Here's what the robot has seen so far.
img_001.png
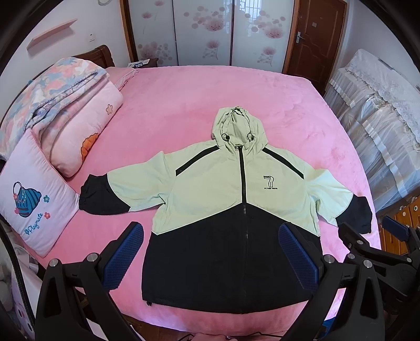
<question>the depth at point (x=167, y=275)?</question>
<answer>38.5 cm</answer>
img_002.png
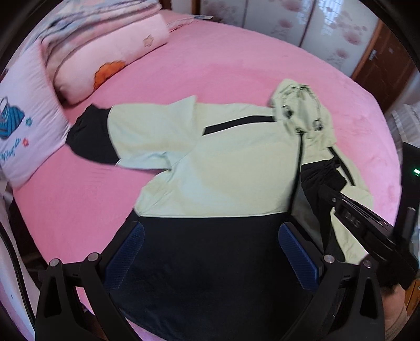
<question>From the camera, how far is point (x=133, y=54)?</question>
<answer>49.4 cm</answer>
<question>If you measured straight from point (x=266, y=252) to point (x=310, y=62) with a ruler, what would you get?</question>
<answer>110.0 cm</answer>
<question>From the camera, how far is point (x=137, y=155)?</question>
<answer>31.7 cm</answer>
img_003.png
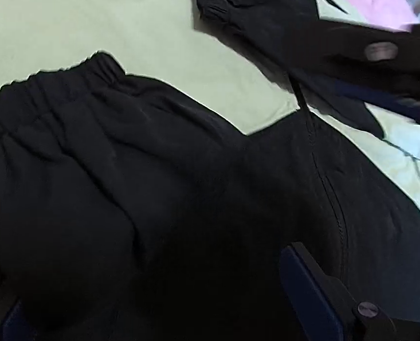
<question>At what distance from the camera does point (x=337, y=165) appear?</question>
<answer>26.1 cm</answer>
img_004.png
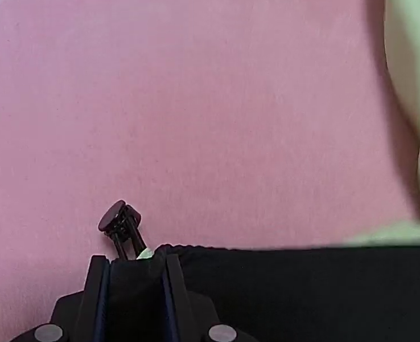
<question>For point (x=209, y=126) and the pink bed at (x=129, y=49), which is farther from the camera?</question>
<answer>the pink bed at (x=129, y=49)</answer>
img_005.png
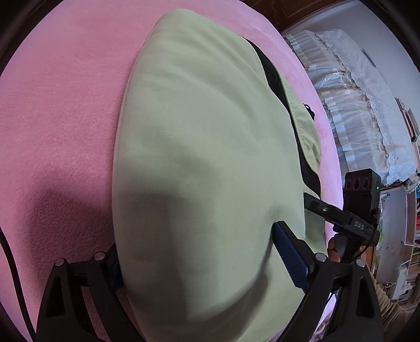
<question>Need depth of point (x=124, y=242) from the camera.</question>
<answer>6.4 cm</answer>
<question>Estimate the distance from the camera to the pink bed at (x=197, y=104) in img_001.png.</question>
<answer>83.8 cm</answer>
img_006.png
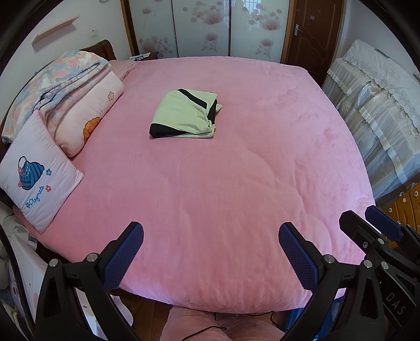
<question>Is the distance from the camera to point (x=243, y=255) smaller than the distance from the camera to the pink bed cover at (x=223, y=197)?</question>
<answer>yes</answer>
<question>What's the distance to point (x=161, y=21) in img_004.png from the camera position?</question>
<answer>20.2 cm</answer>
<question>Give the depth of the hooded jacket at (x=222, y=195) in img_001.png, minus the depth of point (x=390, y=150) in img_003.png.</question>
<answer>20.3 cm</answer>
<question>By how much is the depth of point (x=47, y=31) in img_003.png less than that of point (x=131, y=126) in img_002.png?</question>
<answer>19.3 cm</answer>
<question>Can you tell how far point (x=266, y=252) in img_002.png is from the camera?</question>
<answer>25.9 cm</answer>
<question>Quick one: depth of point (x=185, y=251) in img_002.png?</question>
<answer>25.5 cm</answer>
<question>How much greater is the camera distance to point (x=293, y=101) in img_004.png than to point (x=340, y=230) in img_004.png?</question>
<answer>3.2 cm</answer>
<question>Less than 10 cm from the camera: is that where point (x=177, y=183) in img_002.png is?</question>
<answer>no</answer>
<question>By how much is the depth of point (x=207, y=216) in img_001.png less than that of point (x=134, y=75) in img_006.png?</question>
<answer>59.1 cm</answer>
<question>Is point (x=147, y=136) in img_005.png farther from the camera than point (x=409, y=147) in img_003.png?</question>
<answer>no</answer>
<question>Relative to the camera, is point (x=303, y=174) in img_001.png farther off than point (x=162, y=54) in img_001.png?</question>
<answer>no</answer>
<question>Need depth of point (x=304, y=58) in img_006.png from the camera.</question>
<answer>184.4 cm</answer>
